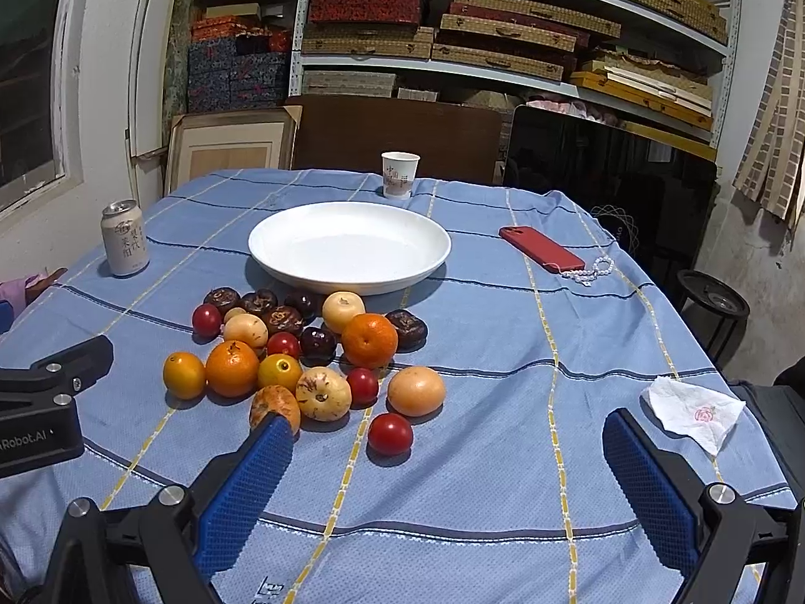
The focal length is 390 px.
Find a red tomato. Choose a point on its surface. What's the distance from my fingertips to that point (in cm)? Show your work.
Where the fingertips would meet: pixel (453, 411), depth ≈ 12.9 cm
Red tomato: pixel (390, 433), depth ≈ 24.3 cm
Forward = object depth - fingertip depth = 24.3 - 12.9 = 11.4 cm
Right of the fingertips ≈ -4.1 cm
Down from the fingertips ≈ 4.8 cm
Straight-line distance = √(forward² + right² + down²) = √(11.4² + (-4.1)² + 4.8²) = 13.0 cm
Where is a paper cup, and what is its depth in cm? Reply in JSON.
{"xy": [397, 165], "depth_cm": 67.5}
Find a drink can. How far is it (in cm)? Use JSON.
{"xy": [123, 233], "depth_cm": 34.6}
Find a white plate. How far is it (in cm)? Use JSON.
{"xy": [317, 247], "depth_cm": 48.7}
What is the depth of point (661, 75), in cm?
131.2
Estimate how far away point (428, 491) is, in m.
0.22
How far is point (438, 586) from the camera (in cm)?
17.0
